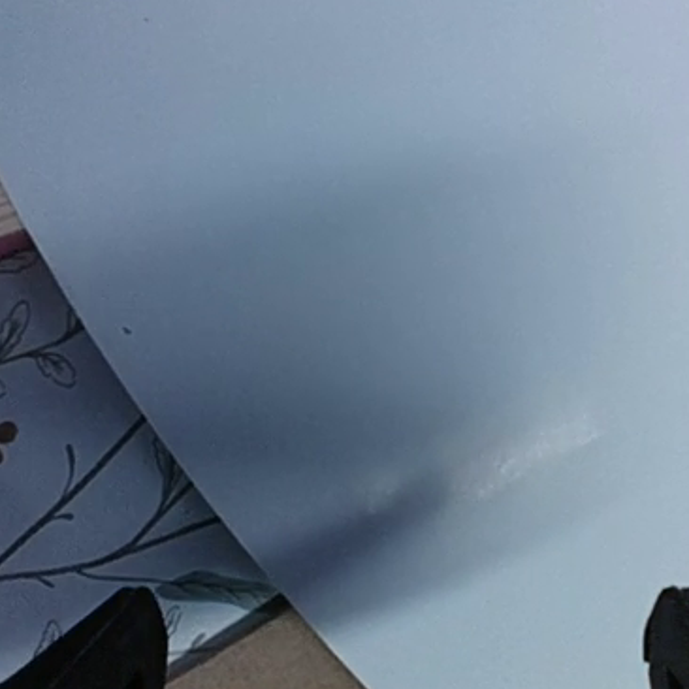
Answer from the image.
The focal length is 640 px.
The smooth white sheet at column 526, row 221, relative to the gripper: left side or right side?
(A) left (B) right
B
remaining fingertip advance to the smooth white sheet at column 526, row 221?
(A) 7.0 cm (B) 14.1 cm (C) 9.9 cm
A
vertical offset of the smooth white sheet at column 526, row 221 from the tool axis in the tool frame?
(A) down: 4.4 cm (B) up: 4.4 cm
B
